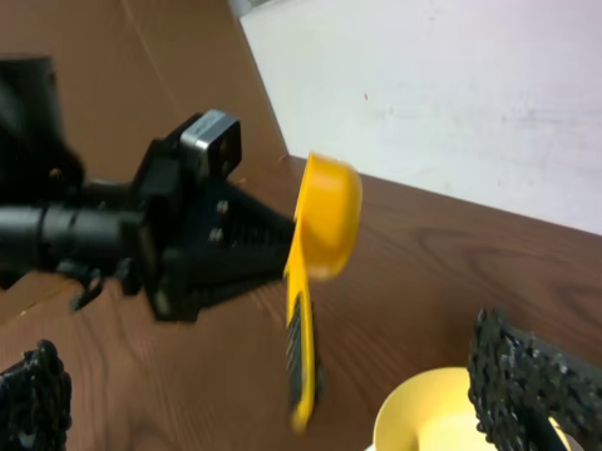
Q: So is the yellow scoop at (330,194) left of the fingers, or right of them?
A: right
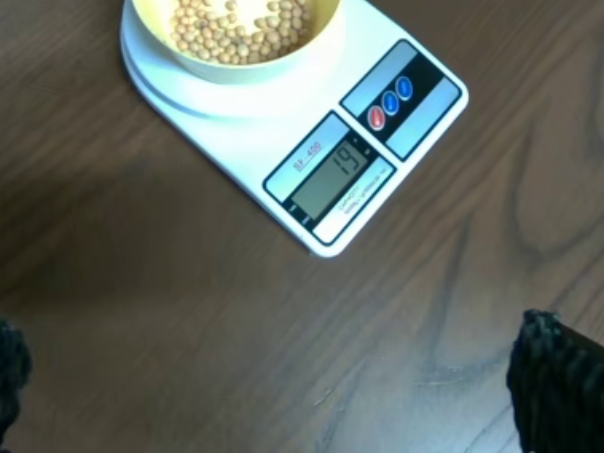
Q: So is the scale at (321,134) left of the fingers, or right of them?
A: right
